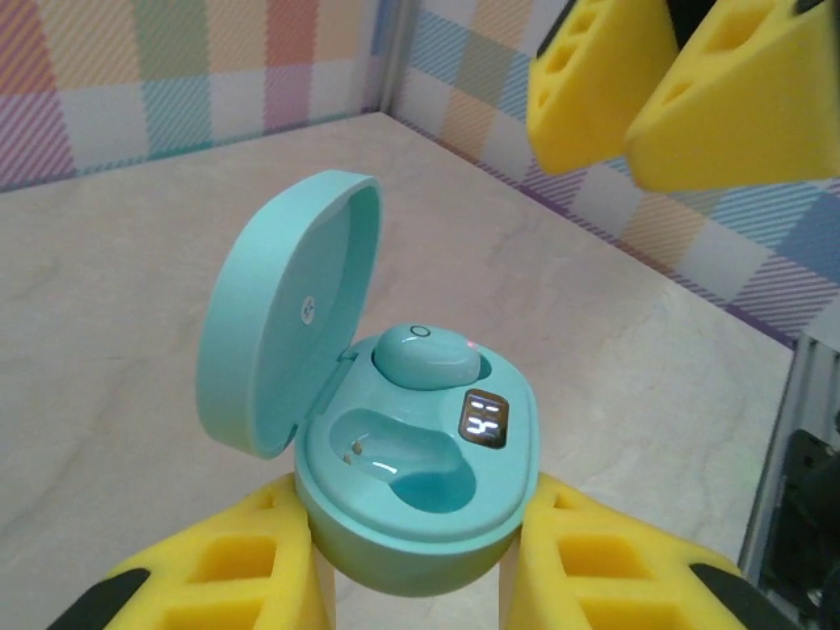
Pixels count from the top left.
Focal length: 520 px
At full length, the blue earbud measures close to 0.02 m.
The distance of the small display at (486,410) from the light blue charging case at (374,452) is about 0.02 m.
